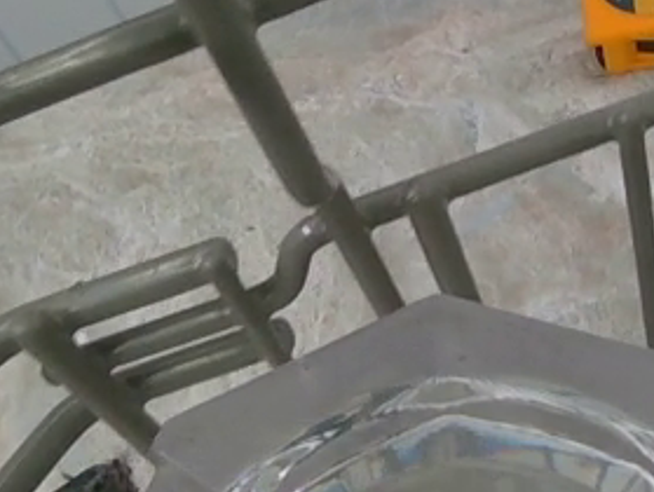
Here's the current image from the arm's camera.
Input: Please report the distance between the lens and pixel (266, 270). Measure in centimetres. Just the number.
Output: 33.6
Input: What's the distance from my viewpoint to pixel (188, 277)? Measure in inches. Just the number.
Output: 4.9
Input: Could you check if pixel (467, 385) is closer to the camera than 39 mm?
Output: No
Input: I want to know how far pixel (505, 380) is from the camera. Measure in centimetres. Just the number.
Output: 8.6
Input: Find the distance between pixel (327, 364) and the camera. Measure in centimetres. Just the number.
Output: 9.1
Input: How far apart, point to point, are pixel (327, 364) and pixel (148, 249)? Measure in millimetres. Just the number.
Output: 280
